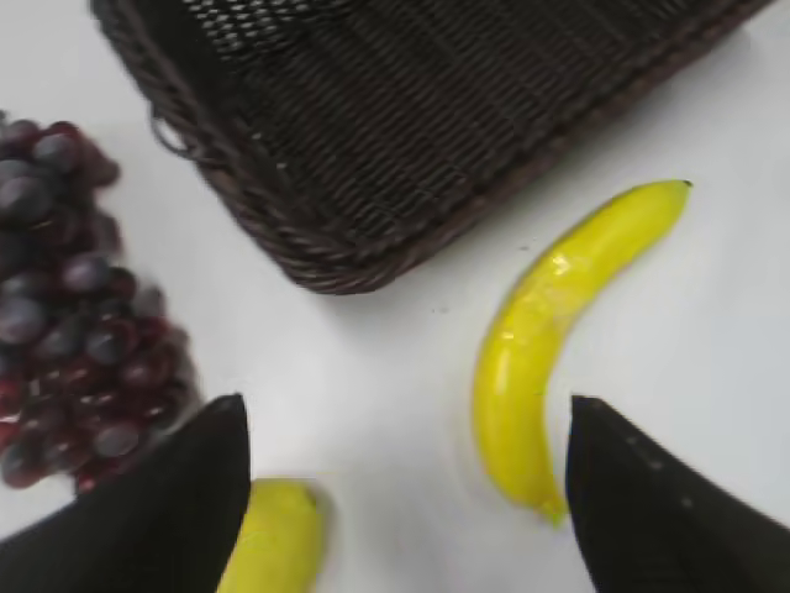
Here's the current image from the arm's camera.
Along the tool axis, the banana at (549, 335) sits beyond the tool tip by 0.177 metres.
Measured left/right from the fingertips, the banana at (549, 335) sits 0.074 metres right.
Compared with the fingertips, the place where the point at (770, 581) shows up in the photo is lower.
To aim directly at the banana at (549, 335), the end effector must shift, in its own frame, down.
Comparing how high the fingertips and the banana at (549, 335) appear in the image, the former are lower.
